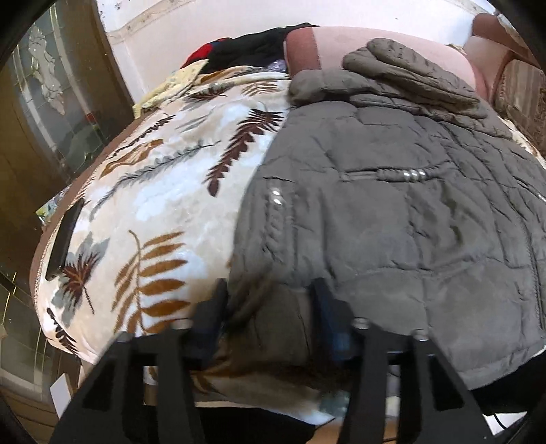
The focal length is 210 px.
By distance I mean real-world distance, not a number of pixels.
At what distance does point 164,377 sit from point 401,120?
0.336 metres

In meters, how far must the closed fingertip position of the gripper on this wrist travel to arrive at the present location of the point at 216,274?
0.046

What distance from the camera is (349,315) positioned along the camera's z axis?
8.0cm

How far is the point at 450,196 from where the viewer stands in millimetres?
126

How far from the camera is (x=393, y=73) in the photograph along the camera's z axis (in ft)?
0.731

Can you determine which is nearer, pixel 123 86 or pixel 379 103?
pixel 379 103

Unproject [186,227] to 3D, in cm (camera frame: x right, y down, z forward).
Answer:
(-8.1, -0.2, 18.8)

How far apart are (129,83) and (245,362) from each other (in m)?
1.342

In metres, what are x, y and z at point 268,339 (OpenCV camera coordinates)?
(-0.002, 0.062, 0.108)

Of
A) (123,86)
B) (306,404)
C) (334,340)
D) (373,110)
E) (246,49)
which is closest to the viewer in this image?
(334,340)

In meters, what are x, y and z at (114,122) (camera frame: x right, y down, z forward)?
(-0.824, -0.561, 0.766)

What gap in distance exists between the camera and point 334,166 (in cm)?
16.9

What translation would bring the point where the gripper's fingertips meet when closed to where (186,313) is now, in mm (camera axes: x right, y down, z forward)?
(-62, 27, 5)

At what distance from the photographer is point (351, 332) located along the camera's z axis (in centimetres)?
7.1

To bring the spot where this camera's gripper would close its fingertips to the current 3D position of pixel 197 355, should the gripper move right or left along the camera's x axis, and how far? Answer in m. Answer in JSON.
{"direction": "left", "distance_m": 0.027}

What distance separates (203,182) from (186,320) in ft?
0.607

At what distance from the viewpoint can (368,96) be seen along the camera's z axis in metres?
0.253

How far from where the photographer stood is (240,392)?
4.31 inches

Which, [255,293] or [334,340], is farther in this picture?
[255,293]

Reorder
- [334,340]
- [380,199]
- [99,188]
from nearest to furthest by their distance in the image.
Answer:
[334,340]
[380,199]
[99,188]

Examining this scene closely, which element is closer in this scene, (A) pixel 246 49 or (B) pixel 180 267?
(B) pixel 180 267

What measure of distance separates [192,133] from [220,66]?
0.524 metres

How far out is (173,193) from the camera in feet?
0.760

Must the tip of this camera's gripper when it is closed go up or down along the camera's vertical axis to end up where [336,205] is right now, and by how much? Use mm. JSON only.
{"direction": "up", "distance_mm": 51}

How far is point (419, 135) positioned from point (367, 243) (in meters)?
0.190

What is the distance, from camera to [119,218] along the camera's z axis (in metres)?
0.225

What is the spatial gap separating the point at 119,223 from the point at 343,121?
31.1 cm
